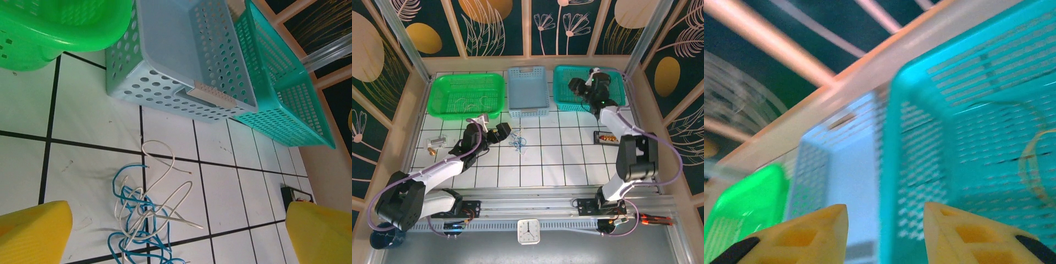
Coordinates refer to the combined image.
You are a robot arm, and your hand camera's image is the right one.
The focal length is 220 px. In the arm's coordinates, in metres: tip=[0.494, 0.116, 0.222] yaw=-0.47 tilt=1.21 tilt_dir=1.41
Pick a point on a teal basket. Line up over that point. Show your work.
Teal basket: pixel (924, 137)
Going straight down, the gripper lands at: (1008, 259)
Gap right in the picture ≈ -0.044 m
Gap up in the picture ≈ 0.139 m
Picture right, in the arm's axes = (cos(yaw), sin(yaw)) = (cos(-0.47), sin(-0.47)) = (0.892, -0.453)
Picture up, in the arm's axes = (-sin(yaw), cos(yaw)) = (0.453, 0.892)
Move = gap right × picture right + gap up × picture up = -0.044 × (0.892, -0.453) + 0.139 × (0.453, 0.892) = (0.024, 0.144) m
New position = tip + move = (0.494, 0.116) + (0.024, 0.144) = (0.518, 0.260) m
Length of the move = √(0.024² + 0.144²) = 0.146 m
Lined up to begin with (within 0.02 m)? 0.146 ≥ 0.02, so no
